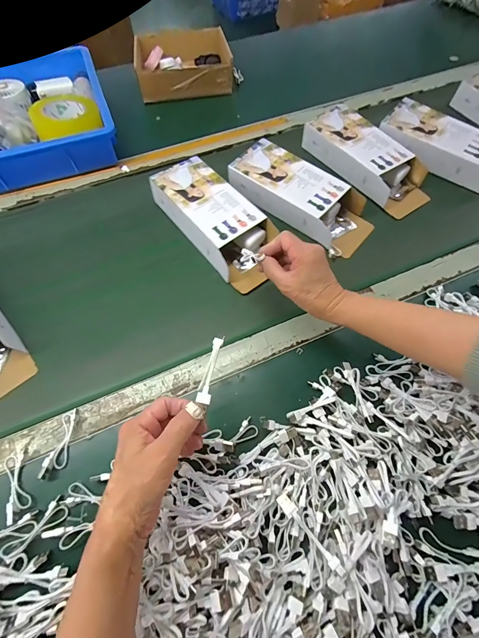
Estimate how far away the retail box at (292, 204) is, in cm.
54.1
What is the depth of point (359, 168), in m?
0.558
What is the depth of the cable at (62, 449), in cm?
37.1
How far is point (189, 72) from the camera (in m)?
0.703
